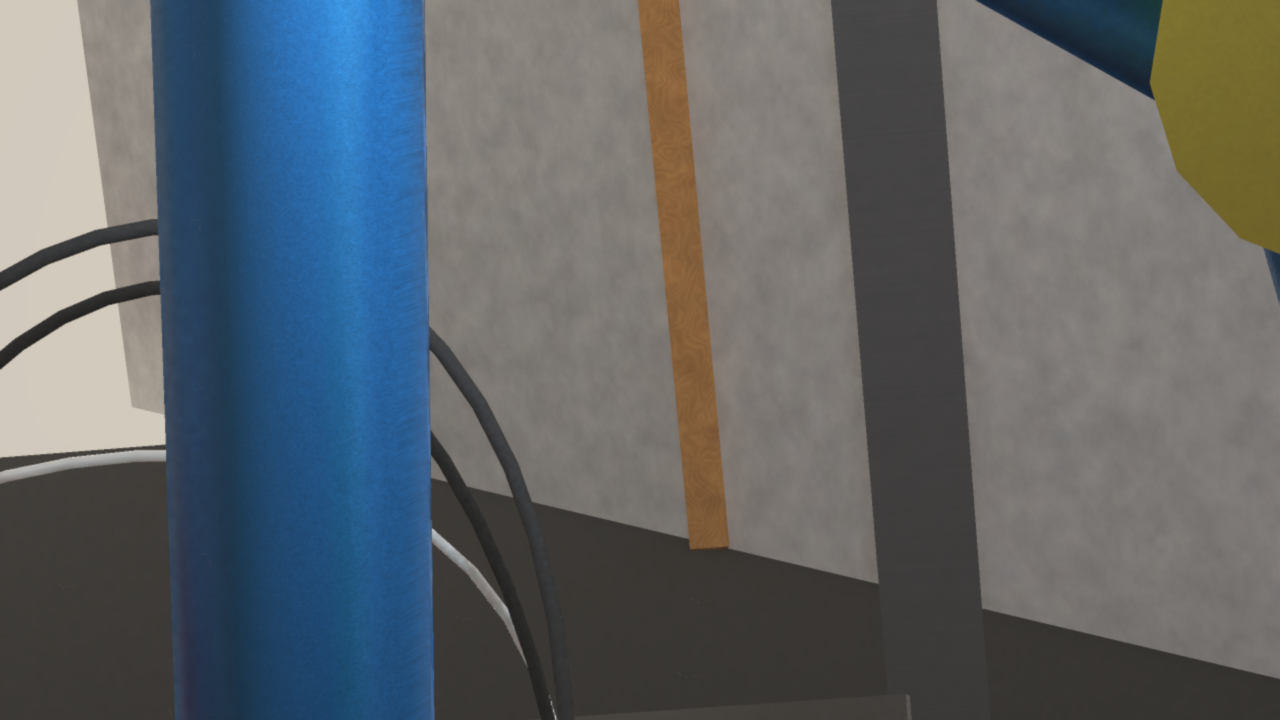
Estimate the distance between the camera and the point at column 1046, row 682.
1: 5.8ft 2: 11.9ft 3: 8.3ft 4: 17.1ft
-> 2
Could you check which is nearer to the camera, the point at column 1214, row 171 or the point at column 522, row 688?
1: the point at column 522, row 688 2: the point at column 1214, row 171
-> 2
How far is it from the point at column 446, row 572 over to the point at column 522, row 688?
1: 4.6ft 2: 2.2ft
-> 2
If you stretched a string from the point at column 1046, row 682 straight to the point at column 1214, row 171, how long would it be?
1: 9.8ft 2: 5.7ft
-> 1
